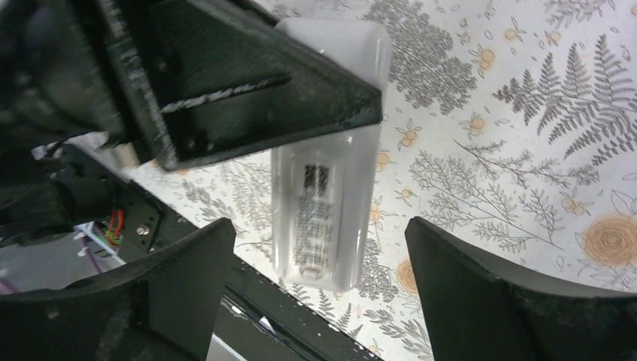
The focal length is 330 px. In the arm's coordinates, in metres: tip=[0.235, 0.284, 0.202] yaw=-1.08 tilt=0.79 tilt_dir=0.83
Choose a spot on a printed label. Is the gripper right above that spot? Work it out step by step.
Printed label: at (315, 181)
Going straight down, the gripper lands at: (320, 224)
Gap right in the image ≈ -0.001 m
Gap up in the image ≈ 0.020 m
Image right, in the arm's axes = (cos(yaw), sin(yaw)) = (cos(-1.08), sin(-1.08)) = (0.471, -0.882)
Image up, in the arm's axes = (-sin(yaw), cos(yaw)) = (0.882, 0.471)
Move = gap right × image right + gap up × image up = -0.001 × (0.471, -0.882) + 0.020 × (0.882, 0.471) = (0.017, 0.010) m
Target = tip + move = (0.235, 0.284) + (0.017, 0.010) = (0.252, 0.294) m
Length of the move = √(0.017² + 0.010²) = 0.01972 m
Lined up (within 0.02 m)? 0.01972 < 0.02, so yes
